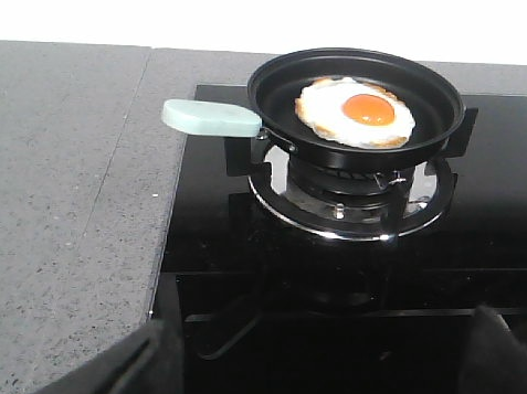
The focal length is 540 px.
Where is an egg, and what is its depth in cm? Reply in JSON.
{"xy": [350, 113], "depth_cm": 41.4}
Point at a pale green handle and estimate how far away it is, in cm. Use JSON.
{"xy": [203, 118], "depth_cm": 31.7}
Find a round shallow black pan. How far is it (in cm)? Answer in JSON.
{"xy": [434, 102], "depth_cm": 44.0}
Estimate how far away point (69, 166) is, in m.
0.463
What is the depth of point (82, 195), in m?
0.435
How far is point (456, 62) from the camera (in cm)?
70.5
